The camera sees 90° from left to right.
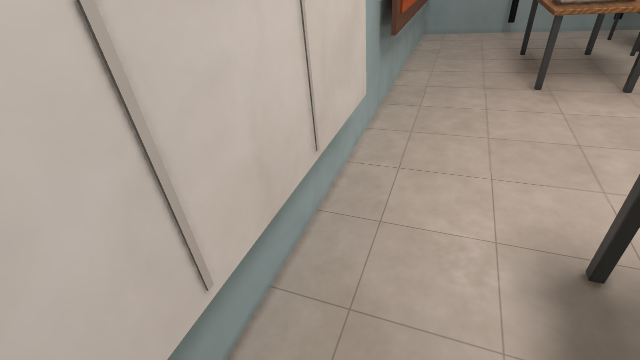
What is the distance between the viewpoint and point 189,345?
1.054 meters

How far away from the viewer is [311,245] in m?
1.746

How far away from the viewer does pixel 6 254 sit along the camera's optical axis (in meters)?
0.455

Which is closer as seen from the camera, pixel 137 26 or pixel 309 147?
pixel 137 26

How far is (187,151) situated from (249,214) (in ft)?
1.136

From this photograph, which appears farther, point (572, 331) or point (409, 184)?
point (409, 184)

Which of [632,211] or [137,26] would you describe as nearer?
[137,26]

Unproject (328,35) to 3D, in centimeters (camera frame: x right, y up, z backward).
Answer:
(3.8, 64.8, -143.6)

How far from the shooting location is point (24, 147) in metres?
0.457

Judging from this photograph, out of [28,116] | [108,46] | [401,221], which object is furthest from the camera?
[401,221]

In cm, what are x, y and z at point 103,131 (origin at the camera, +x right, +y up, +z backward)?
(-37.8, 8.5, -55.9)

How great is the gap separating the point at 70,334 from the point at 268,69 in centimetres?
81.9

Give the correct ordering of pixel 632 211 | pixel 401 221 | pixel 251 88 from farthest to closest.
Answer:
1. pixel 401 221
2. pixel 632 211
3. pixel 251 88

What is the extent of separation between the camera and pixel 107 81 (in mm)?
553

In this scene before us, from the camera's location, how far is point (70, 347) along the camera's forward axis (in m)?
0.557

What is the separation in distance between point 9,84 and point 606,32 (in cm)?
699.7

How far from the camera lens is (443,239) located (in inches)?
66.81

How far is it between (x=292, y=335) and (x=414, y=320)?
0.512m

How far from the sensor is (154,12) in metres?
0.619

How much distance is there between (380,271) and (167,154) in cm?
118.0

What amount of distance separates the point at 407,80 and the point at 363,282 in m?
3.056

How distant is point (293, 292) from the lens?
1.504 meters

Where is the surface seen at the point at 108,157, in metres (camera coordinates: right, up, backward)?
(-0.379, 0.040, -0.574)
